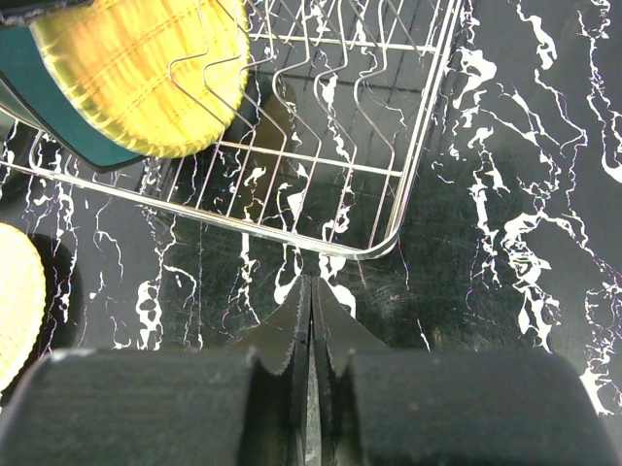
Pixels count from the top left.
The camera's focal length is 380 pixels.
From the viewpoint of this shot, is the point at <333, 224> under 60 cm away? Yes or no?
Yes

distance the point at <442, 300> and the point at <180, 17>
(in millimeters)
That's roughly 289 mm.

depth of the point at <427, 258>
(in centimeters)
28.6 cm, roughly.

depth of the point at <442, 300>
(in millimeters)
Close to 276 mm.

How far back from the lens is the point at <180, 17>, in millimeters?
That's 287 mm.

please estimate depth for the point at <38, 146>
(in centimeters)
About 42.1 cm.

